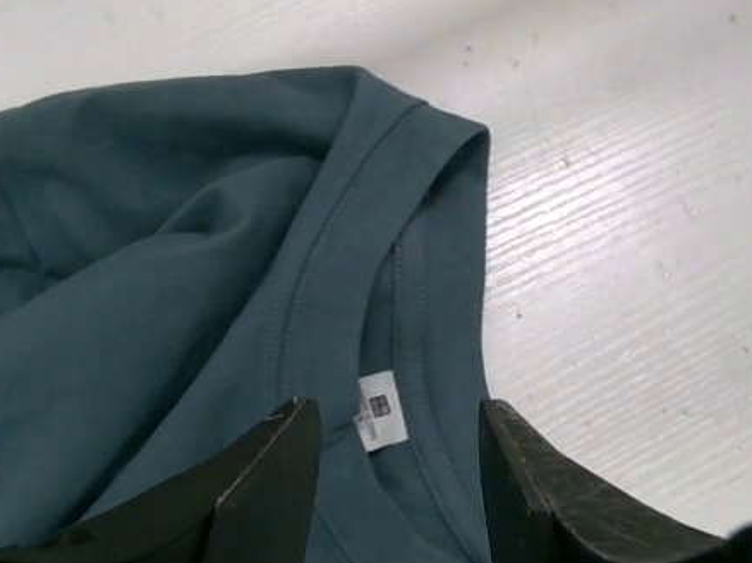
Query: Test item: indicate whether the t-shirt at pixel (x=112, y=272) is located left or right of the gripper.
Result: Left
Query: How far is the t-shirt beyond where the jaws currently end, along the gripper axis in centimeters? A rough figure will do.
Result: 6 centimetres
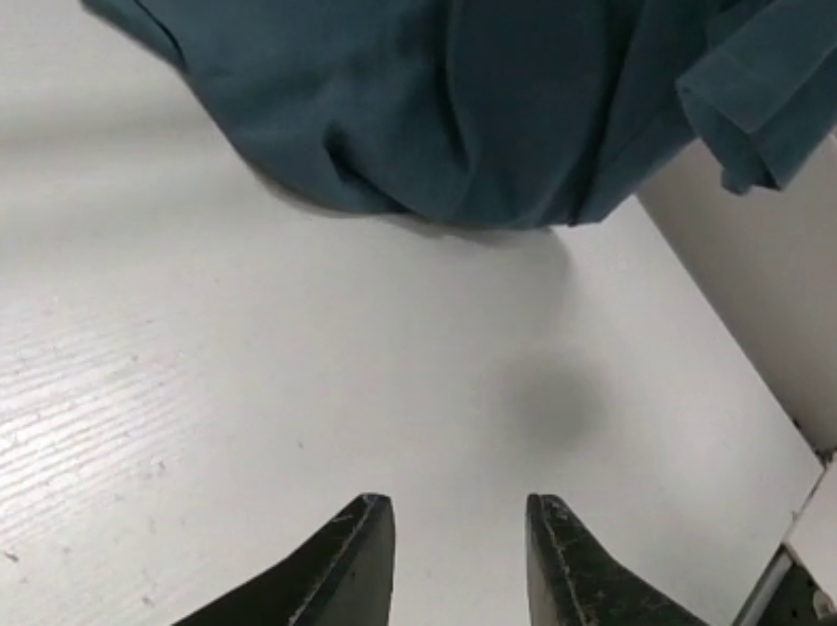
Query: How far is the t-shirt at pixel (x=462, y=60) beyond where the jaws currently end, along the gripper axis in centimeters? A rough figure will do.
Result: 40 centimetres
